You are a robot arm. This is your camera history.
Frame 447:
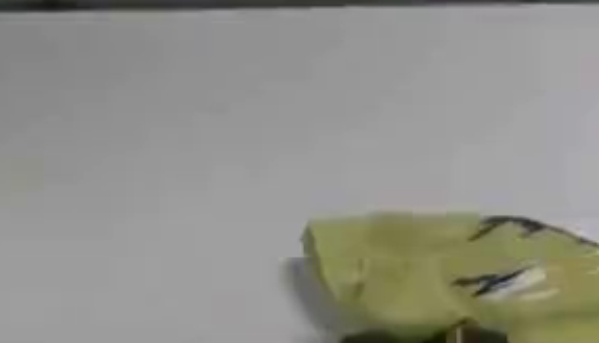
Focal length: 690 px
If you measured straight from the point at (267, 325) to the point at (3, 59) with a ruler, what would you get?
Roughly 0.322 m
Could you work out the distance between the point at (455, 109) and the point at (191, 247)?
Roughly 0.161 m
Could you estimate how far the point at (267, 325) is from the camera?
Roughly 0.229 m
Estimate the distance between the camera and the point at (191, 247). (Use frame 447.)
Roughly 0.270 m
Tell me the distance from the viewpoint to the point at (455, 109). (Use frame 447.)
Roughly 0.355 m
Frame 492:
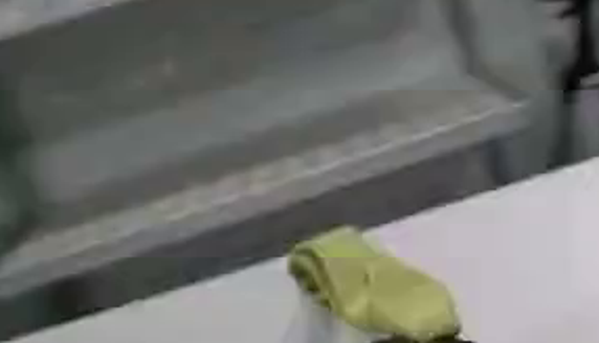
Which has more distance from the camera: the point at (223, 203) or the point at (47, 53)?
The point at (47, 53)
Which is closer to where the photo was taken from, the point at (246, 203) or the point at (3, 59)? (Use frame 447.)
The point at (246, 203)
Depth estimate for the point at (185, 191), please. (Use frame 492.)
Roughly 1.226 m
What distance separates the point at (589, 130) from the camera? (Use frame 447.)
Roughly 0.323 m
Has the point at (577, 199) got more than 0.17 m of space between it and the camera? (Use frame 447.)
Yes
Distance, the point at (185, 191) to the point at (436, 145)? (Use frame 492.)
Roughly 0.445 m
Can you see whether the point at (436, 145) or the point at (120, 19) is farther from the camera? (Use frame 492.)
The point at (120, 19)
